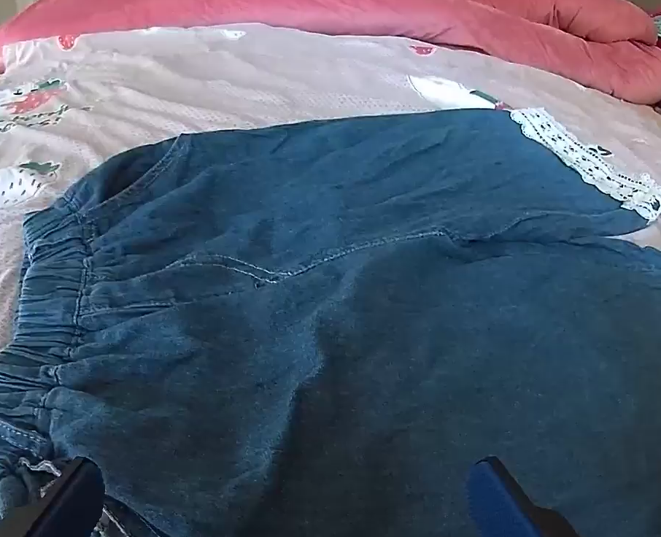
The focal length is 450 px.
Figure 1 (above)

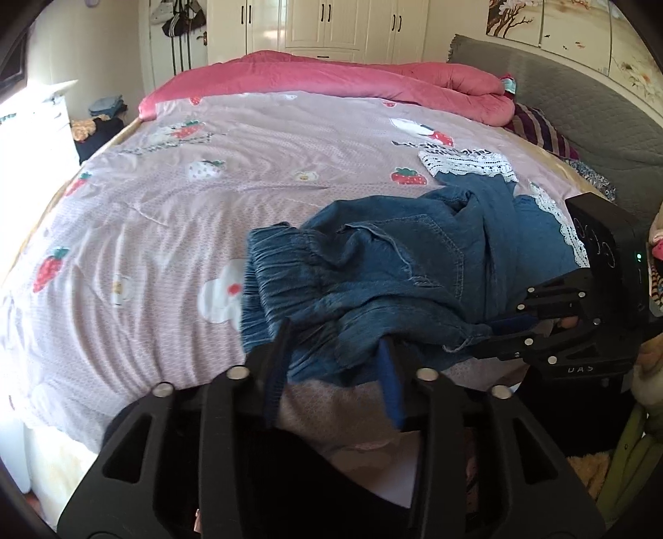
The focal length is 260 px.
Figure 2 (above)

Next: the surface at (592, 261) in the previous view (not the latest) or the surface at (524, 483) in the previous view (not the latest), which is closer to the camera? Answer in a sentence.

From the camera's viewpoint, the closer of the surface at (592, 261) in the previous view (not the latest) and the surface at (524, 483) in the previous view (not the latest) is the surface at (524, 483) in the previous view (not the latest).

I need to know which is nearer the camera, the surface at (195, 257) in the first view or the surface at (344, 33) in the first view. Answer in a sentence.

Measured from the camera, the closer of the surface at (195, 257) in the first view and the surface at (344, 33) in the first view is the surface at (195, 257) in the first view.

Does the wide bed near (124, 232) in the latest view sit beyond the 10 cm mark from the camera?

yes

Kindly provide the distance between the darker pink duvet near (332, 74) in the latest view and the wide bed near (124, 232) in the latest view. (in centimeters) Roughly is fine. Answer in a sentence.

The darker pink duvet near (332, 74) in the latest view and the wide bed near (124, 232) in the latest view are 76 cm apart.

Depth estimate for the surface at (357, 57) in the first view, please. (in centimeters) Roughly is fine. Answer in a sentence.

The photo places the surface at (357, 57) in the first view at a depth of 59 cm.

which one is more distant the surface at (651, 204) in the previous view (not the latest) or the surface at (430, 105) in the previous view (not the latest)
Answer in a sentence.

Of the surface at (651, 204) in the previous view (not the latest) and the surface at (430, 105) in the previous view (not the latest), the camera is farther from the surface at (430, 105) in the previous view (not the latest).

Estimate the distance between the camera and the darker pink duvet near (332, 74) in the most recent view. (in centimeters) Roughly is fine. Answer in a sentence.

As far as I can tell, the darker pink duvet near (332, 74) in the most recent view is 66 cm from the camera.

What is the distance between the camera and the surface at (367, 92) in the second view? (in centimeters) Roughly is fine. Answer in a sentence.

Looking through the camera, the surface at (367, 92) in the second view is about 69 cm away.

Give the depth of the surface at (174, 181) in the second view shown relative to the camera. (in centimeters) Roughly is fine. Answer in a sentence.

From where the picture was taken, the surface at (174, 181) in the second view shown is about 30 cm away.

